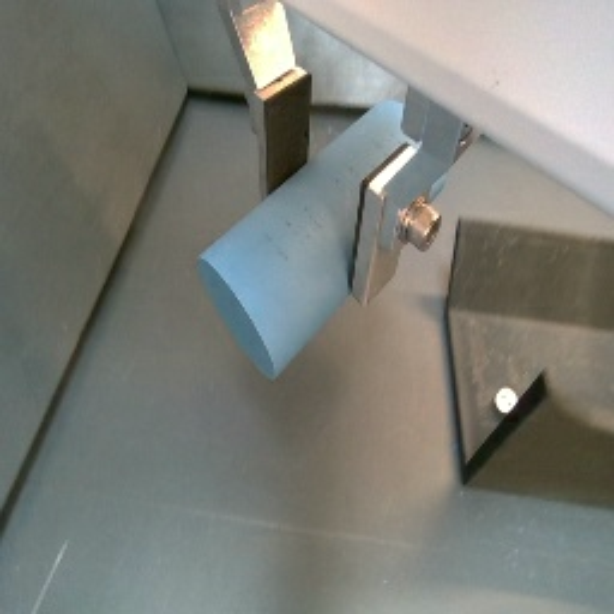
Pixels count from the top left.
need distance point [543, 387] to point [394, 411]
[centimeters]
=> Around 8.3 cm
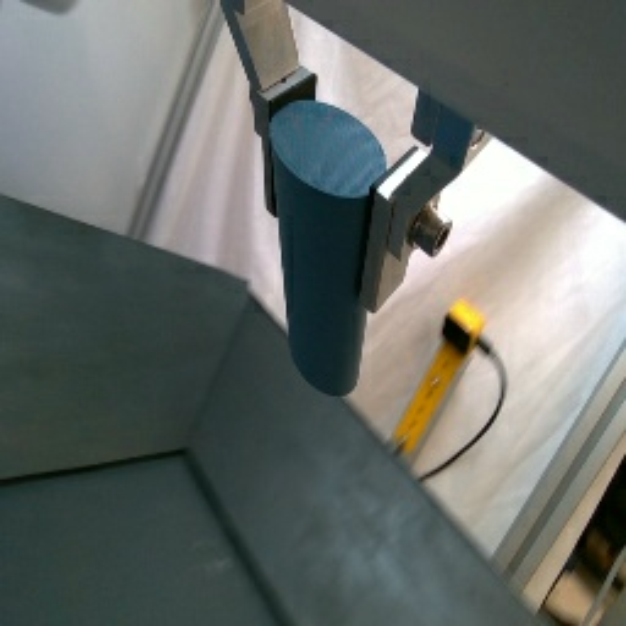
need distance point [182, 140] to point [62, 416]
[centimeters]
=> Around 68.4 cm
